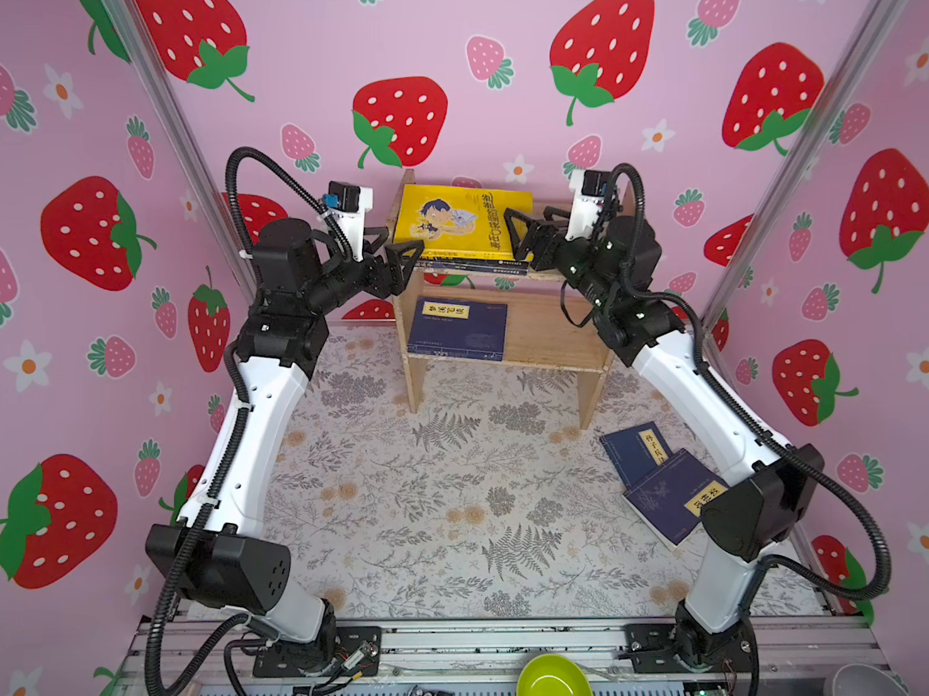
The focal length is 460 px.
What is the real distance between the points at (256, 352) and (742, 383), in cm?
111.1
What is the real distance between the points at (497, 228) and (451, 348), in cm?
26.0
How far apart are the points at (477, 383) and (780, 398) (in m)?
0.66
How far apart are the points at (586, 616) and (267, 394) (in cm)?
65.3
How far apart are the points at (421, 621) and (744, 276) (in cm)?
106.3
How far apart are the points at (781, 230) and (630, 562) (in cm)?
77.6
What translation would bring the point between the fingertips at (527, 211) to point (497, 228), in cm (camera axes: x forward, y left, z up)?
0.6, 4.6, -2.4
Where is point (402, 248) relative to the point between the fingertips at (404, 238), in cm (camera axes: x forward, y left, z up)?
-6.6, -0.7, -3.2
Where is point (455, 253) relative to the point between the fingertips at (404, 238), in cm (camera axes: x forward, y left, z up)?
0.5, -7.6, -2.1
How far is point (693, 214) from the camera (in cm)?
104.0
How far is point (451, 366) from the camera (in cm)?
115.5
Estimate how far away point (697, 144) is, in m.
0.93
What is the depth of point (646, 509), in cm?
89.4
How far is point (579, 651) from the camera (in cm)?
76.8
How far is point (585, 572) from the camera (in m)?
0.84
